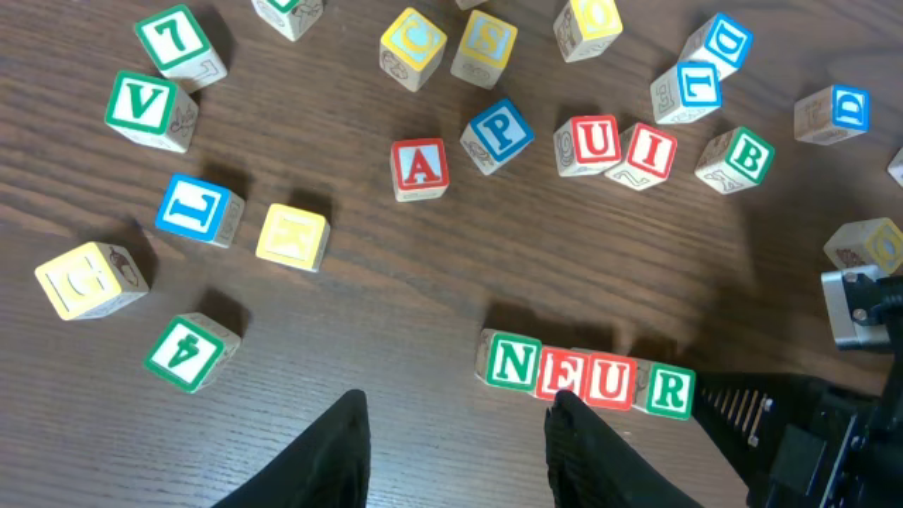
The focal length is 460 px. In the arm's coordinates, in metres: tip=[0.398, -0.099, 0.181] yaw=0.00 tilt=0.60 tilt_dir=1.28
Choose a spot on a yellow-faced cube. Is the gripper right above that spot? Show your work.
Yellow-faced cube: at (297, 227)
Spot straight below the gripper: (392, 345)
Gap right in the image ≈ -0.055 m
Gap up in the image ≈ 0.064 m
Image right, in the arm's axes = (cos(yaw), sin(yaw)) = (cos(0.00), sin(0.00)) = (1.000, 0.000)
Image up, in the arm's axes = (-sin(yaw), cos(yaw)) = (0.000, 1.000)
Move = gap right × image right + gap up × image up = -0.055 × (1.000, 0.000) + 0.064 × (0.000, 1.000) = (-0.055, 0.064) m
Goal = tip + move = (0.398, -0.099) + (-0.055, 0.064) = (0.343, -0.035) m
Length of the move = √((-0.055)² + 0.064²) = 0.084 m
Lined up (within 0.02 m)? 0.084 ≥ 0.02, so no
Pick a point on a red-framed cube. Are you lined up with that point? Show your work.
Red-framed cube: at (418, 154)
Spot straight below the gripper: (392, 345)
Gap right in the image ≈ 0.009 m
Gap up in the image ≈ 0.109 m
Image right, in the arm's axes = (cos(yaw), sin(yaw)) = (cos(0.00), sin(0.00)) = (1.000, 0.000)
Image up, in the arm's axes = (-sin(yaw), cos(yaw)) = (0.000, 1.000)
Move = gap right × image right + gap up × image up = 0.009 × (1.000, 0.000) + 0.109 × (0.000, 1.000) = (0.009, 0.109) m
Goal = tip + move = (0.398, -0.099) + (0.009, 0.109) = (0.407, 0.010) m
Length of the move = √(0.009² + 0.109²) = 0.109 m
Lined up (within 0.02 m)? 0.109 ≥ 0.02, so no
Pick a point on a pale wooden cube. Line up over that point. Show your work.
Pale wooden cube: at (587, 27)
Spot straight below the gripper: (392, 345)
Gap right in the image ≈ 0.113 m
Gap up in the image ≈ 0.199 m
Image right, in the arm's axes = (cos(yaw), sin(yaw)) = (cos(0.00), sin(0.00)) = (1.000, 0.000)
Image up, in the arm's axes = (-sin(yaw), cos(yaw)) = (0.000, 1.000)
Move = gap right × image right + gap up × image up = 0.113 × (1.000, 0.000) + 0.199 × (0.000, 1.000) = (0.113, 0.199) m
Goal = tip + move = (0.398, -0.099) + (0.113, 0.199) = (0.511, 0.100) m
Length of the move = √(0.113² + 0.199²) = 0.229 m
Lined up already (within 0.02 m)? 0.229 ≥ 0.02, so no
